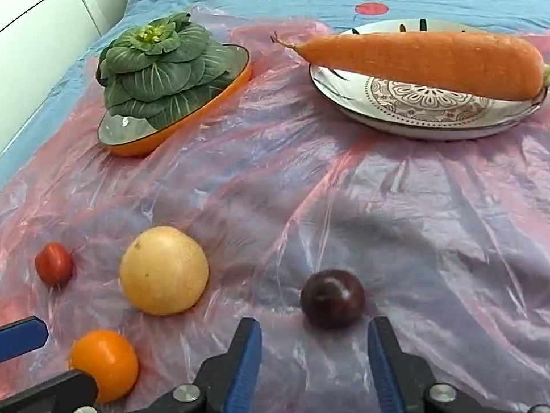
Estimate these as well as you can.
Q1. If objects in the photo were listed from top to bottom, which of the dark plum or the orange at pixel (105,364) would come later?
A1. The orange.

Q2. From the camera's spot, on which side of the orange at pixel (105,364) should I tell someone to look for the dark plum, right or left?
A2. Right.

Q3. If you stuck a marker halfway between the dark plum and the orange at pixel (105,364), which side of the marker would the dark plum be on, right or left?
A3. Right.

